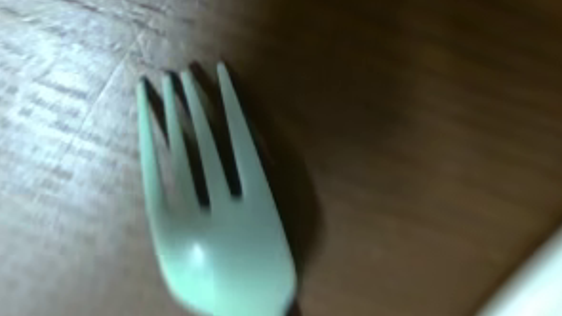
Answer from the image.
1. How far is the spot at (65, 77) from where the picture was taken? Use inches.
roughly 4.4 in
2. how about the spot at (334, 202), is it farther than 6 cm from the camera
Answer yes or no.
yes
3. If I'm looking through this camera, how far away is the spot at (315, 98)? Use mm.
roughly 110 mm
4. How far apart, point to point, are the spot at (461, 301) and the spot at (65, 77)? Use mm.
roughly 91 mm
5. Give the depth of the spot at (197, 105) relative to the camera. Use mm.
roughly 111 mm
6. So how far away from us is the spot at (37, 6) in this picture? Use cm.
roughly 10.7 cm
